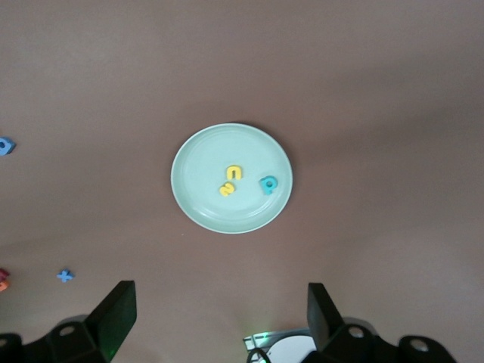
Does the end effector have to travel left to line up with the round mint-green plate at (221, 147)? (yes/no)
Yes

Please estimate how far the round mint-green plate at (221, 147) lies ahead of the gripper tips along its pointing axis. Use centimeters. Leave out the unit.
32.4

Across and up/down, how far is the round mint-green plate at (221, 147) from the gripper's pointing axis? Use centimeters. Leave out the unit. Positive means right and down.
-2.3, -8.1

